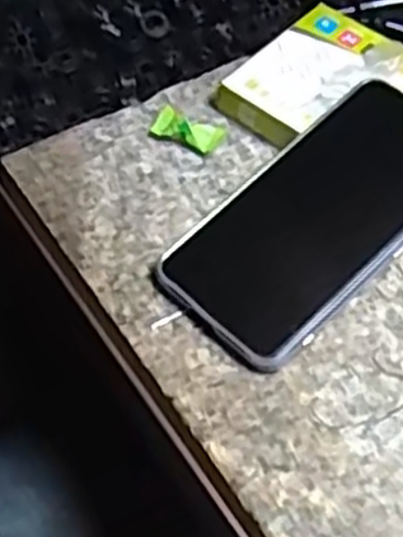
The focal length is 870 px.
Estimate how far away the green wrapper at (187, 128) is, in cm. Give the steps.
Edges: (155, 118), (220, 144)
Physical span ~ 3.7 cm
Span in pixels = sqrt((220 - 155)**2 + (144 - 118)**2) = 70 px
Depth = focal length * physical span / span in pixels = 870 * 3.7 / 70 = 46.0 cm
